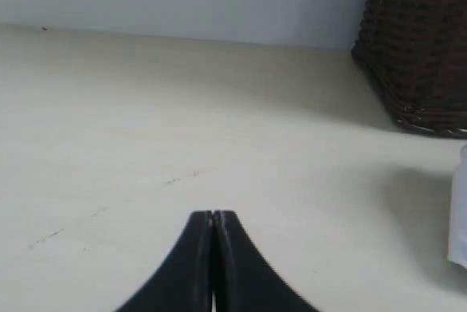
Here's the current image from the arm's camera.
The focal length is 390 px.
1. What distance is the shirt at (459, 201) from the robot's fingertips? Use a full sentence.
The gap from the gripper tips to the shirt at (459, 201) is around 30.5 centimeters.
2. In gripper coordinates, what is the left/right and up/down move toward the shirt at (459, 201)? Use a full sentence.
The gripper should go 21.1 centimeters to the right and 10.0 centimeters down.
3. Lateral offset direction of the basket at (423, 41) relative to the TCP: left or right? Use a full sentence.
Horizontally, the basket at (423, 41) is offset from the gripper to the right.
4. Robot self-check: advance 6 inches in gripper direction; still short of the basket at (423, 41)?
Yes
